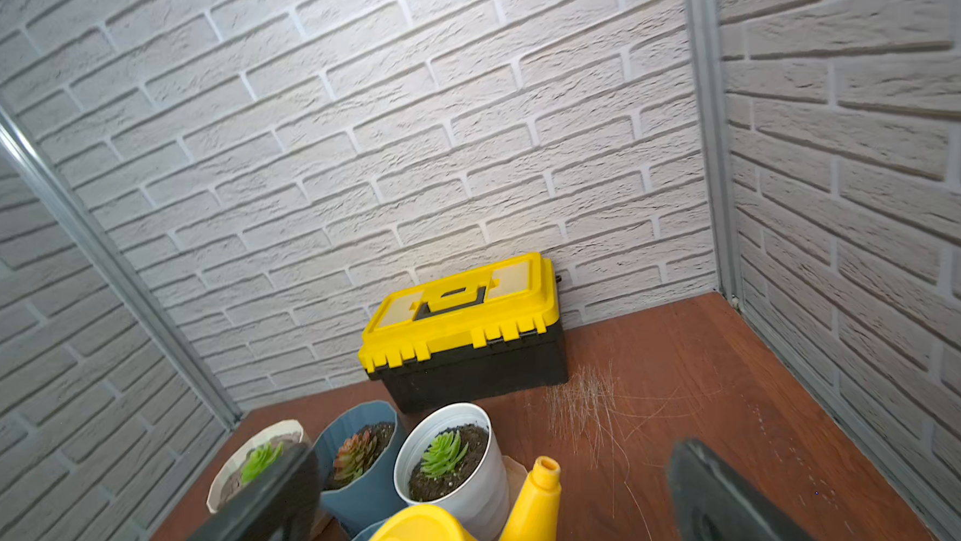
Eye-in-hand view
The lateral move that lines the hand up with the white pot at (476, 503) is 2.3 cm left.
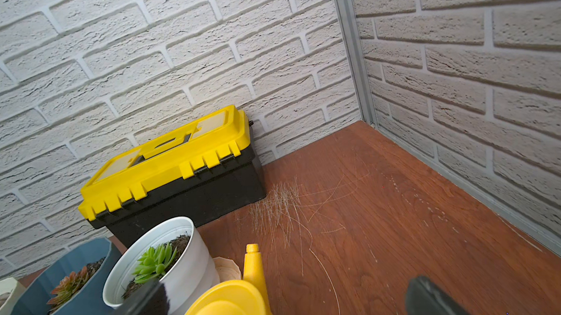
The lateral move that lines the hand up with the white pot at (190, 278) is 12.3 cm left.
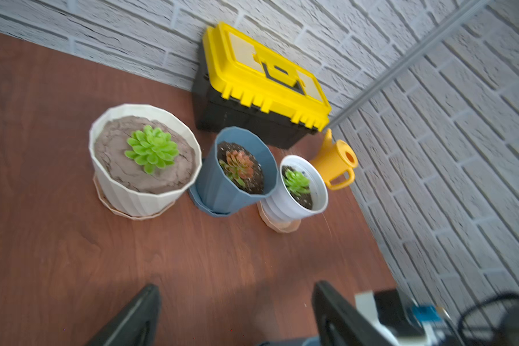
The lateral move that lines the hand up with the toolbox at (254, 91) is 3.7 cm right.
